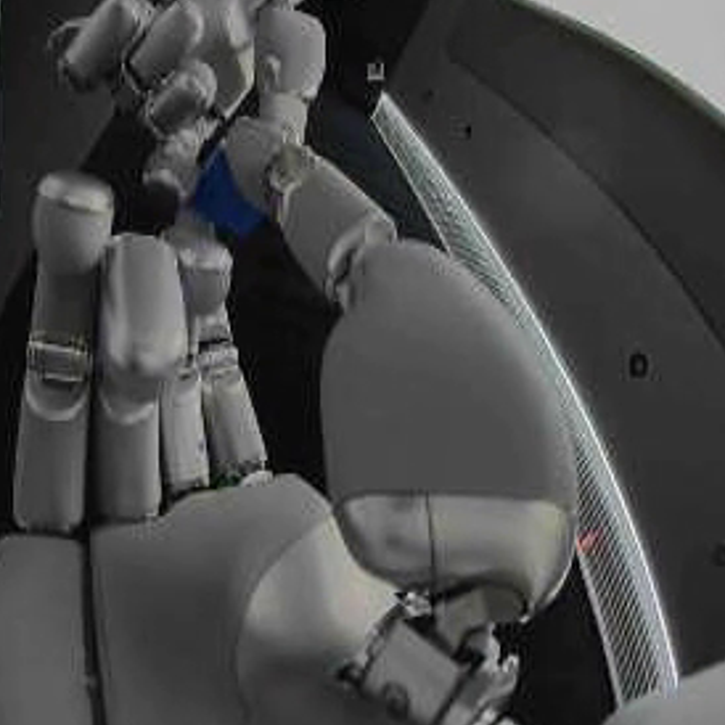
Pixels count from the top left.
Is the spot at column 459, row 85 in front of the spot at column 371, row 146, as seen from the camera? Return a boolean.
true
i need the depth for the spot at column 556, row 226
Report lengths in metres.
about 1.44 m
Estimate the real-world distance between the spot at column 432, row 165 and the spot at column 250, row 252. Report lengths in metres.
about 1.50 m
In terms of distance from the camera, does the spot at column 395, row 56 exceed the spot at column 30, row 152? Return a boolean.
true
